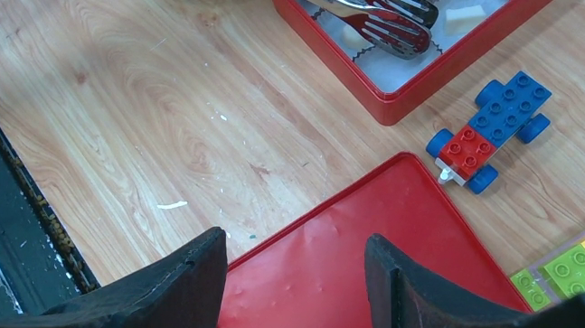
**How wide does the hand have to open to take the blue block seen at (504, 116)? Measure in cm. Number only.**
3.7

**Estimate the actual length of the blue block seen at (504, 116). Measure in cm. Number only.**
6.2

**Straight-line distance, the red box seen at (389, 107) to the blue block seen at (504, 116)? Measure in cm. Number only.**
9.3

